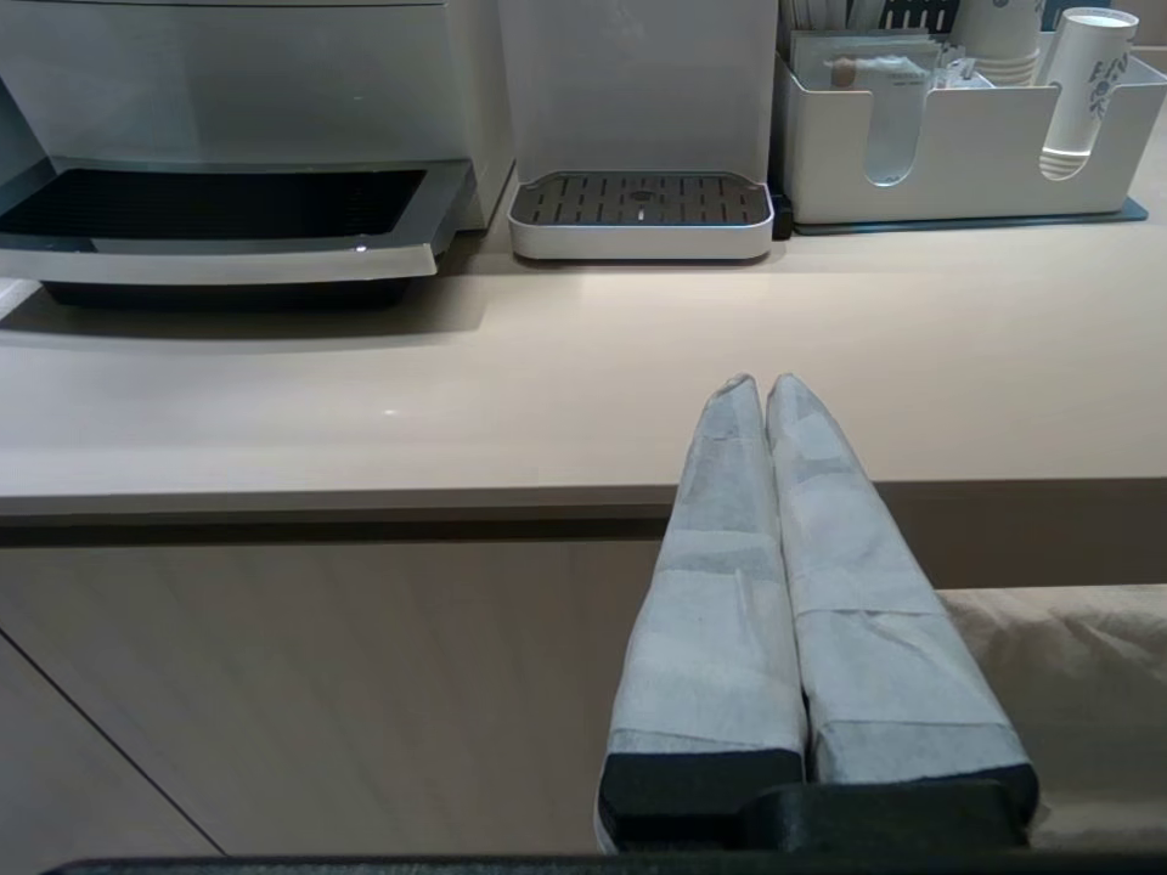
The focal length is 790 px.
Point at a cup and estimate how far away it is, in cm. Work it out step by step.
Location: (1091, 46)
Edges: (1039, 74), (1108, 102)
Apparent size = sqrt((1108 - 1039)^2 + (102 - 74)^2) = 74 px
Real size: about 5.3 cm
Depth = focal length * real size / apparent size = 790 * 5.3 / 74 = 56.6 cm
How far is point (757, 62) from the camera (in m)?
0.556
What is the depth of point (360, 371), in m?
0.468
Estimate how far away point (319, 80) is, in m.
0.507
